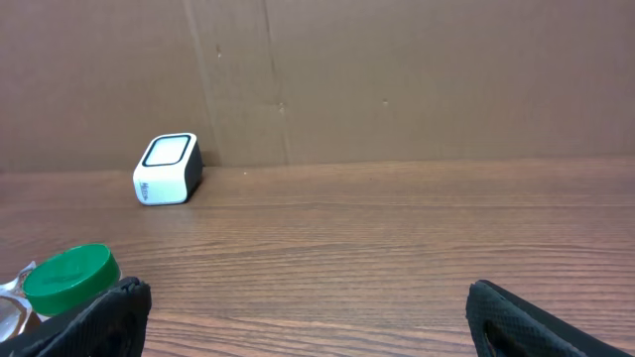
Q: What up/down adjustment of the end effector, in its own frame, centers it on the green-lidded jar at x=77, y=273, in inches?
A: down 4.6 in
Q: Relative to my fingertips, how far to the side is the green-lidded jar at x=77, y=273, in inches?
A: left 8.1 in
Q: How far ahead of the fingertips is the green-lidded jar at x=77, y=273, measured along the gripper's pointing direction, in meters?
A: 0.142 m
